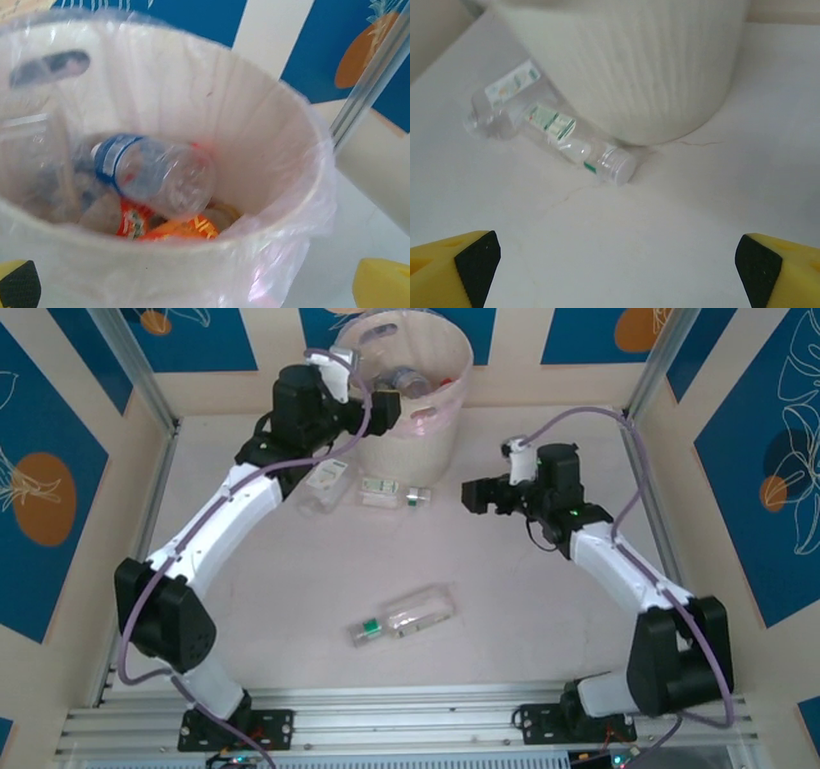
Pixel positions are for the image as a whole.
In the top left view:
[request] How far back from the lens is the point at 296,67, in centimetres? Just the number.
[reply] 55.5
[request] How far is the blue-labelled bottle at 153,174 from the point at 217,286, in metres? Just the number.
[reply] 0.149
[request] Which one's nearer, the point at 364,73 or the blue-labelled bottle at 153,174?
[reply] blue-labelled bottle at 153,174
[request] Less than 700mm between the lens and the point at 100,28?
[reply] yes
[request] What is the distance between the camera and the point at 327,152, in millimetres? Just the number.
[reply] 225
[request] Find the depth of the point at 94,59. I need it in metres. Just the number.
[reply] 0.318
